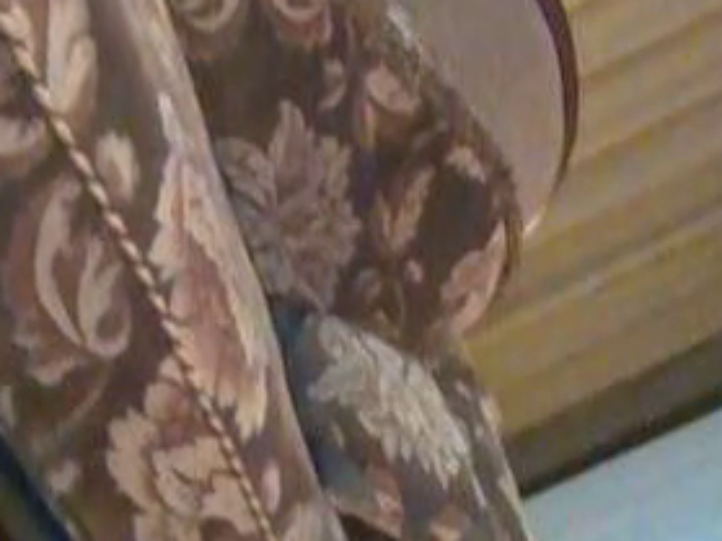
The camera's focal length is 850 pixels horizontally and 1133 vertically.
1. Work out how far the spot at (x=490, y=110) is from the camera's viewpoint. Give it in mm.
Maybe 1802mm.
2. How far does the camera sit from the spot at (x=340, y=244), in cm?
Its depth is about 149cm.
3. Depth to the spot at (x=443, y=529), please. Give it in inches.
Around 51in.
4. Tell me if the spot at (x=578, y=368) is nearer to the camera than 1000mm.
No
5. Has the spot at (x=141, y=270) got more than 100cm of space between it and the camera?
No
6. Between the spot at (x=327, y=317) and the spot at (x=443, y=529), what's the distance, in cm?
~34cm
